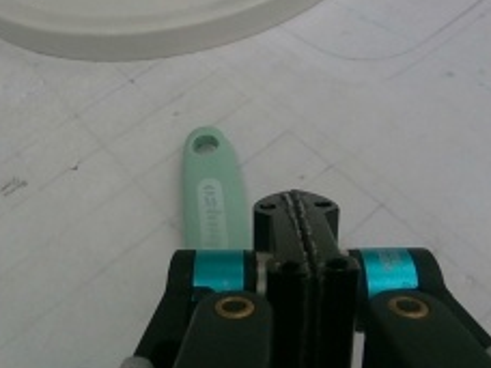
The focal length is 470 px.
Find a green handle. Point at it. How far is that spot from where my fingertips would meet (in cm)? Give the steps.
Where the fingertips would meet: at (281, 249), depth ≈ 11.2 cm
Green handle: at (216, 209), depth ≈ 14.0 cm
Ahead = object depth − fingertip depth = 14.0 − 11.2 = 2.8 cm
Right of the fingertips ≈ -1.7 cm
Down from the fingertips ≈ -1.0 cm
Total distance = √(ahead² + right² + down²) = √(2.8² + (-1.7)² + (-1.0)²) = 3.4 cm
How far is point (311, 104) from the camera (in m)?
0.160
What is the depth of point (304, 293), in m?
0.078
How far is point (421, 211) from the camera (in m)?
0.135
